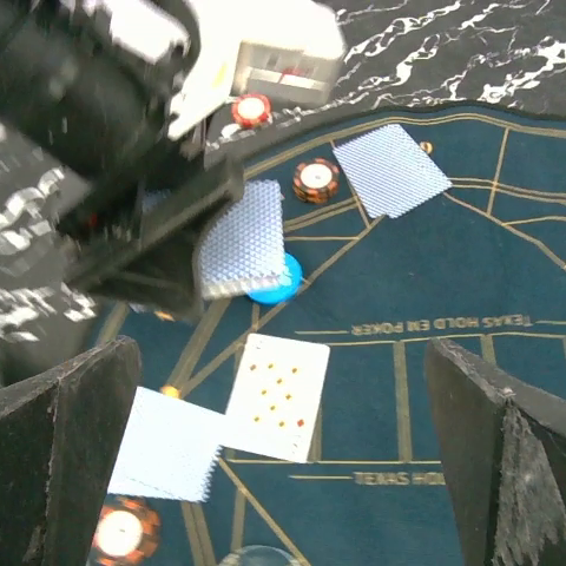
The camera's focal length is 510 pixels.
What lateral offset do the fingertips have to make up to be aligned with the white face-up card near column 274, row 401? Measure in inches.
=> Left: 0.5 in
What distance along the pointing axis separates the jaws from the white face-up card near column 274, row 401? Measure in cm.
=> 9.7 cm
